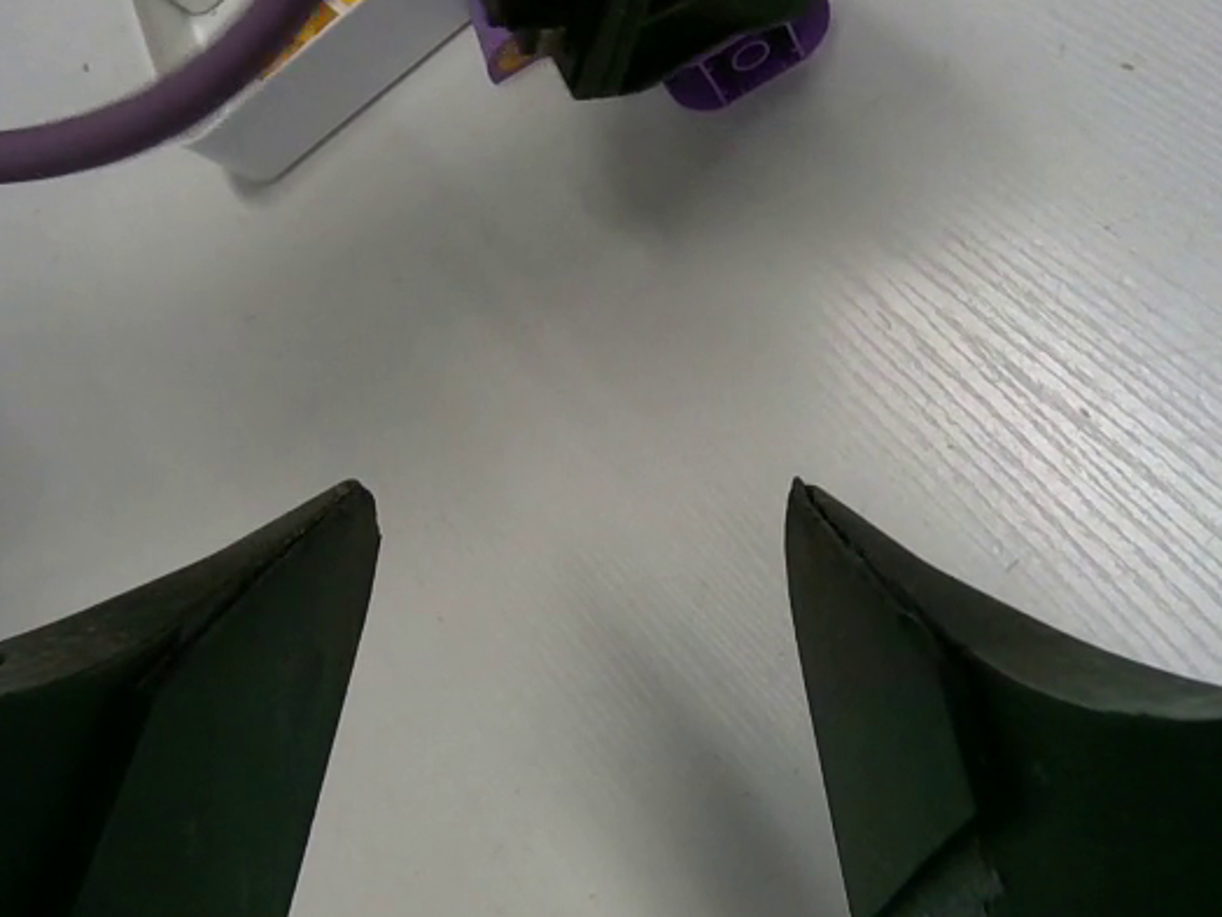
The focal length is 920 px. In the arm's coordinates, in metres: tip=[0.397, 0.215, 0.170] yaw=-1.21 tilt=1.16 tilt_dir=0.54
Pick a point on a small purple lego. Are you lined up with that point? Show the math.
Small purple lego: pixel (749, 61)
Where the gripper would land if lowered straight down: (787, 564)
Error right in the image ≈ -0.002 m
Error up in the image ≈ 0.167 m
Image right, in the arm's axes = (cos(yaw), sin(yaw)) = (cos(-1.21), sin(-1.21)) = (0.353, -0.936)
Image up, in the arm's axes = (-sin(yaw), cos(yaw)) = (0.936, 0.353)
Move = error right × image right + error up × image up = -0.002 × (0.353, -0.936) + 0.167 × (0.936, 0.353) = (0.156, 0.061) m
Goal = tip + move = (0.397, 0.215) + (0.156, 0.061) = (0.553, 0.276) m
Length of the move = √(0.156² + 0.061²) = 0.168 m
Lined up (within 0.02 m)? 0.168 ≥ 0.02, so no
